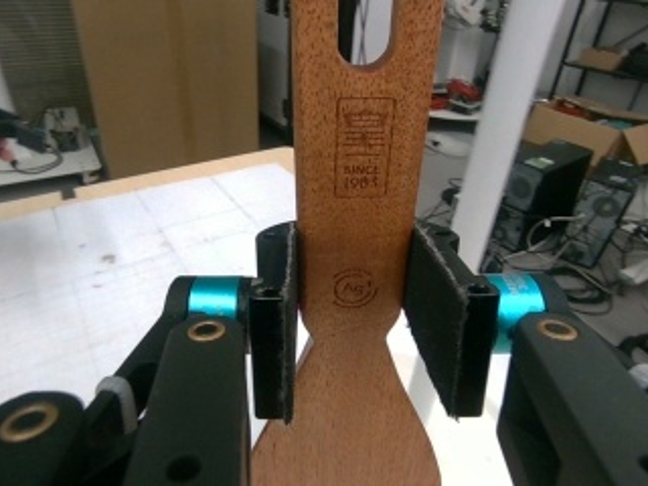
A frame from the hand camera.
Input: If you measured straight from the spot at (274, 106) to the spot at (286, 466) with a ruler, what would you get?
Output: 8.3 feet
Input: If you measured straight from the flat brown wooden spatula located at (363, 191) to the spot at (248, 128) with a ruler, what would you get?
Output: 7.3 feet
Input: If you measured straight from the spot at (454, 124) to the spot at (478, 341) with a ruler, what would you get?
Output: 10.7 feet
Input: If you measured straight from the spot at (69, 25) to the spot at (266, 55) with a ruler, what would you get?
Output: 3.3 feet
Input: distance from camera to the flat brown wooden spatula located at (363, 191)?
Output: 0.3 feet
